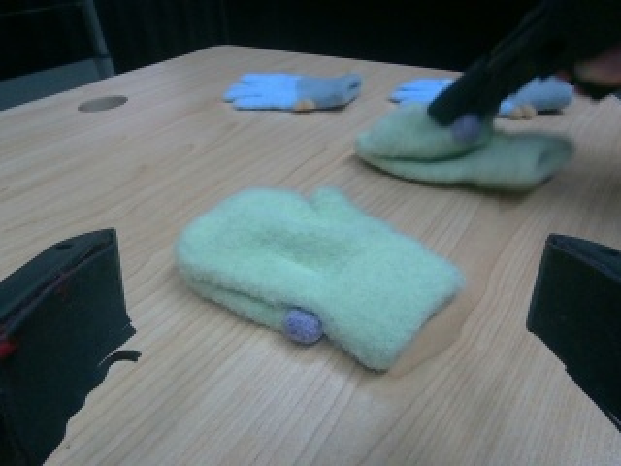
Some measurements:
How much is the width of the green mitten at column 282, row 253? Use a full sentence.
Answer: The real-world width of the green mitten at column 282, row 253 is close to 10.5 centimetres.
what is distance between the fluffy light-blue shark-faced glove at column 276, row 92 and the green mitten at column 282, row 253
Use a full sentence.
Answer: Measured point to point, the fluffy light-blue shark-faced glove at column 276, row 92 and the green mitten at column 282, row 253 are 25.4 centimetres apart.
